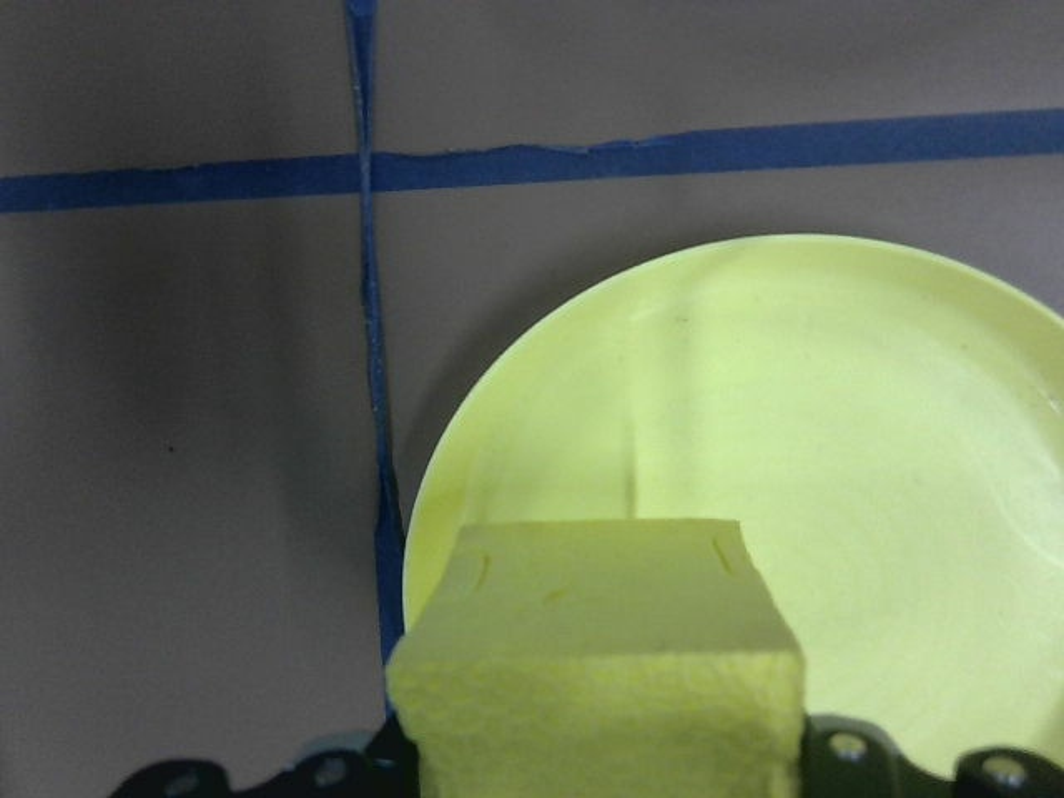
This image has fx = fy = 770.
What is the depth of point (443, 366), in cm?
21.3
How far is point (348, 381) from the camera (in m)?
0.219
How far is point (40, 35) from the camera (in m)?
0.216
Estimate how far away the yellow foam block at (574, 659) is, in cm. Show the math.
Actual span ≈ 6.5 cm
Endpoints: (393, 659), (802, 659)
Span in pixels = 802 - 393 = 409 px
Distance = focal length × actual span / span in pixels = 770 × 6.5 / 409 = 12.2 cm
